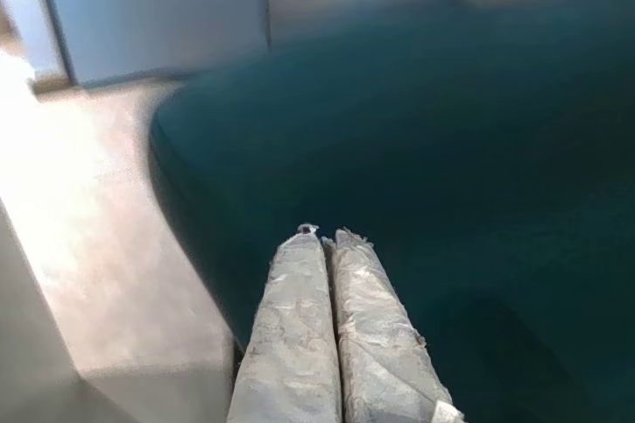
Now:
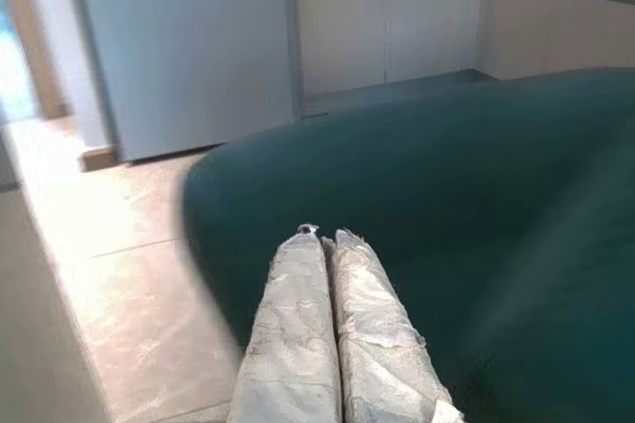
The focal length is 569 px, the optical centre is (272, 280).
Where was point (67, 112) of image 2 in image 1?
[9, 28]
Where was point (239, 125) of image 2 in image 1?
[202, 48]
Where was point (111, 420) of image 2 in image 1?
[77, 369]
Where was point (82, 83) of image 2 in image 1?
[28, 1]
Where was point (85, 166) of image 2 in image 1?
[34, 90]
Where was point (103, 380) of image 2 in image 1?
[66, 325]
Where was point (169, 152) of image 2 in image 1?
[126, 74]
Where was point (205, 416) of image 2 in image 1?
[176, 361]
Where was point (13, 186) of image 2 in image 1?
out of view
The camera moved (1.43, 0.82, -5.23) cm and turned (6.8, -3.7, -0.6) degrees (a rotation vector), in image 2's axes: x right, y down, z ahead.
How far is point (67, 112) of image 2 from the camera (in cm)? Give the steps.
Match in image 1: (9, 28)
Lens distortion: small
With the camera's turn undone = (9, 28) rotated by (-6.8, 3.7, 0.6) degrees = (65, 108)
Shift in y = 108 − 112 = -4 px, too small to triangulate
Depth by eye ≈ 229.7 cm
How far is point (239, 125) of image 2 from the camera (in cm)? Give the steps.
Match in image 1: (202, 48)
Lens distortion: small
With the camera's turn undone = (202, 48) rotated by (-6.8, 3.7, 0.6) degrees = (243, 124)
Shift in x = 243 − 239 = 4 px, too small to triangulate
Depth by eye ≈ 191.5 cm
